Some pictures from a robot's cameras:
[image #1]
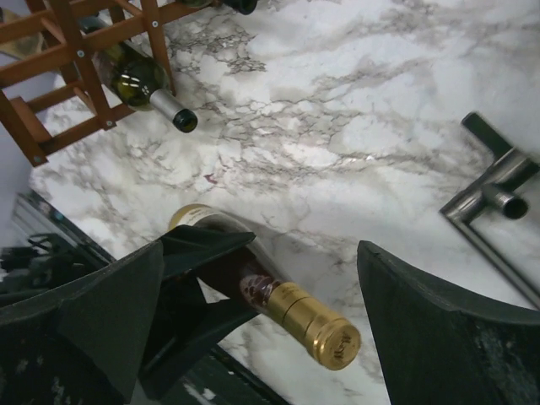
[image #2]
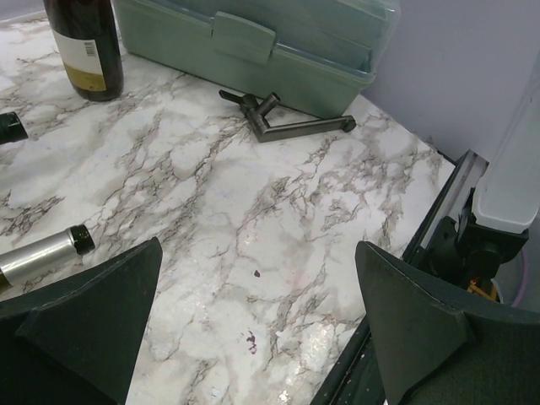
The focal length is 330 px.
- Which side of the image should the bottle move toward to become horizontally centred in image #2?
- Right
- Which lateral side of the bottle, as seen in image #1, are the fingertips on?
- Right
